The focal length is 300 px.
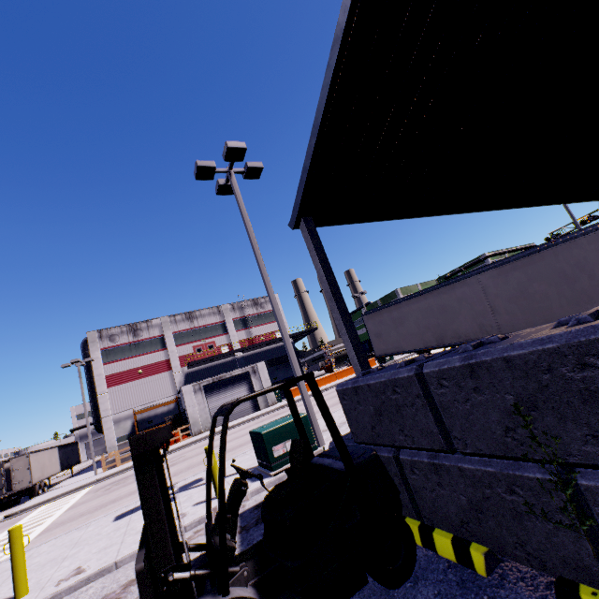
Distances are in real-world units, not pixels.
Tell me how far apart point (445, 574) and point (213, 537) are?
7.40 ft

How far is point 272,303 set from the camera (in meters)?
9.59

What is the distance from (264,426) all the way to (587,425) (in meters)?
7.42

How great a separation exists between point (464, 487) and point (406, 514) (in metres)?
1.33

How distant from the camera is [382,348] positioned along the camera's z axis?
17.4 m

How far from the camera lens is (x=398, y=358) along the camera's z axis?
3588 cm

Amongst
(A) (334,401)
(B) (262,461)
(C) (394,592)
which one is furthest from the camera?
(A) (334,401)

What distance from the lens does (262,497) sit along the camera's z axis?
21.9ft

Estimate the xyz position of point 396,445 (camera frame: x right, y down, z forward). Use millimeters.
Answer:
(1282, 1938, 3963)

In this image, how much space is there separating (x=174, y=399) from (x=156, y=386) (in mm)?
3190

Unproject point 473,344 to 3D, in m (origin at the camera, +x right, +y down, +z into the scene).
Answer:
(1.79, 0.47, 3.08)

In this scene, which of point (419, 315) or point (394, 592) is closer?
point (394, 592)

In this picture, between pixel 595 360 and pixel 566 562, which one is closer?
pixel 595 360

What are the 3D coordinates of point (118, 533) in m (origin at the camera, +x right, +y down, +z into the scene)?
(-4.38, 5.67, 7.25)

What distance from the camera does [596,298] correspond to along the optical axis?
349 inches

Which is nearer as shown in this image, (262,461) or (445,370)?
(445,370)

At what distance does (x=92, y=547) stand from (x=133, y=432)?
31.7 meters

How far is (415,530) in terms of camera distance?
3.51 m

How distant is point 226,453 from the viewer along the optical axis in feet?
48.3

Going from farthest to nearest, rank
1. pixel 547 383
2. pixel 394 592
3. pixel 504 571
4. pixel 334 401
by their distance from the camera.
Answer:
pixel 334 401
pixel 394 592
pixel 504 571
pixel 547 383

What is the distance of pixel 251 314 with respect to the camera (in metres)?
44.2

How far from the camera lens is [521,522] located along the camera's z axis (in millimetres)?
2676

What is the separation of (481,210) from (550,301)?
12.4 ft
